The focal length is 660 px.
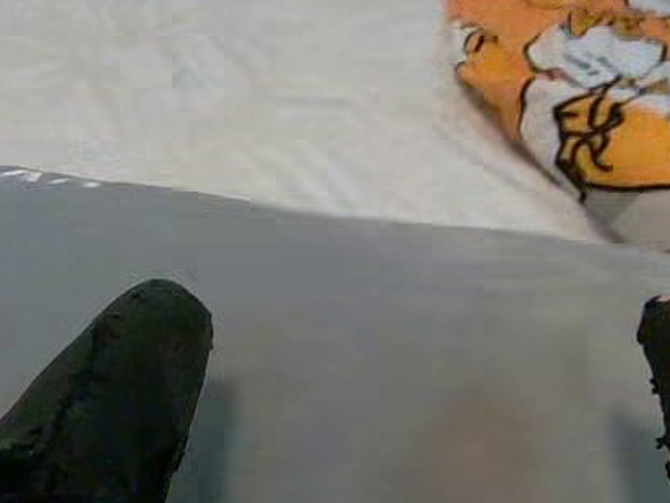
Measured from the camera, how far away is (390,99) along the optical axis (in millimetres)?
560

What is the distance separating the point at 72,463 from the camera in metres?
0.064

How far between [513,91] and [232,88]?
22.8 centimetres

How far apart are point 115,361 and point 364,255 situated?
0.110 meters

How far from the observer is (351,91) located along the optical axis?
1.858ft

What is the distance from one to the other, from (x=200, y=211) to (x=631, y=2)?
0.756 metres

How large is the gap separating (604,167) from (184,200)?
12.42 inches

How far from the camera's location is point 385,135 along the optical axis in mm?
511

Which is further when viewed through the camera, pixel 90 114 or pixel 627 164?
pixel 90 114

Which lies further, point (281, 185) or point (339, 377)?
point (281, 185)

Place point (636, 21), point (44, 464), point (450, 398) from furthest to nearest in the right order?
point (636, 21) > point (450, 398) > point (44, 464)

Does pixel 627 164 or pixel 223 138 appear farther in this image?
pixel 223 138

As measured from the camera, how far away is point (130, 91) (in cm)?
53.8

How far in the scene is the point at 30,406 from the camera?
0.225ft

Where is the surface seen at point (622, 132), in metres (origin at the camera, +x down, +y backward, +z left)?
(-0.078, -0.425, -0.188)

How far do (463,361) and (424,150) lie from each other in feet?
1.203

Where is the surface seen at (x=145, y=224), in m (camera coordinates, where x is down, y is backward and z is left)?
(-0.007, -0.184, 0.051)

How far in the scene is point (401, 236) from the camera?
0.627 ft

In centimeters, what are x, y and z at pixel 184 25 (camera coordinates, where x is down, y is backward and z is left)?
(-21.7, -65.2, 14.4)

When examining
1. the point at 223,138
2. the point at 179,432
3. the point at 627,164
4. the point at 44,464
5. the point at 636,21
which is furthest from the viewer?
the point at 636,21

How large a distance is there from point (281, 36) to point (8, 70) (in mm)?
239

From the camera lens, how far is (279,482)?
0.384ft

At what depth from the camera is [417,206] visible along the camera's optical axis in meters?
0.438
